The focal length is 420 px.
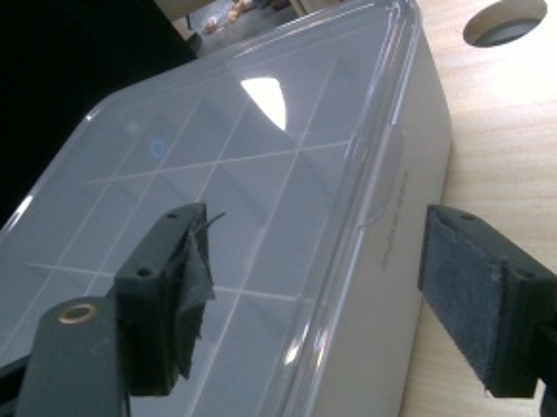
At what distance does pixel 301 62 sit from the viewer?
257 millimetres

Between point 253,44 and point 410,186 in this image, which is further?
point 253,44

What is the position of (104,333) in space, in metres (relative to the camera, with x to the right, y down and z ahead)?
(-0.027, 0.020, 0.065)

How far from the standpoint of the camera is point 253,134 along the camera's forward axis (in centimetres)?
25.2

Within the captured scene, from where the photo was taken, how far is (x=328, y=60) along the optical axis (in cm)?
24.5

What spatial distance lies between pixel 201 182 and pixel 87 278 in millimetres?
95

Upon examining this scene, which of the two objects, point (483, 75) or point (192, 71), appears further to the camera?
point (192, 71)

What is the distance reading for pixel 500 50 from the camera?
0.879 ft

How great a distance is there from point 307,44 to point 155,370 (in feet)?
0.740

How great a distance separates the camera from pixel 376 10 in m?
0.224

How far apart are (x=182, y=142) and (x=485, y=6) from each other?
0.239 m

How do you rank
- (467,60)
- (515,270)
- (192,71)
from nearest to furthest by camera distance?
(515,270) → (467,60) → (192,71)

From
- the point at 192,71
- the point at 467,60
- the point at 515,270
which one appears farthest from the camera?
the point at 192,71

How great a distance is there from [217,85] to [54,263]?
0.172 meters

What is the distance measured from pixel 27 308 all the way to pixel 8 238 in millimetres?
83

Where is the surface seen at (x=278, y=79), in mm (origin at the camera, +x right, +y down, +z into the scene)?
(0, -82, 264)

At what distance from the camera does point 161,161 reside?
294 millimetres

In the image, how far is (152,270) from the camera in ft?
0.241

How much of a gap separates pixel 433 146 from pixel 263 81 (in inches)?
4.69

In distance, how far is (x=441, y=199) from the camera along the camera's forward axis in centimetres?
22.7

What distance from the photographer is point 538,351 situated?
6.7 centimetres

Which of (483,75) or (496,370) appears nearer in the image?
(496,370)

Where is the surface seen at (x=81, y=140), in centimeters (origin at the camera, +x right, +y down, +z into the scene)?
(-18.1, -6.2, 37.9)
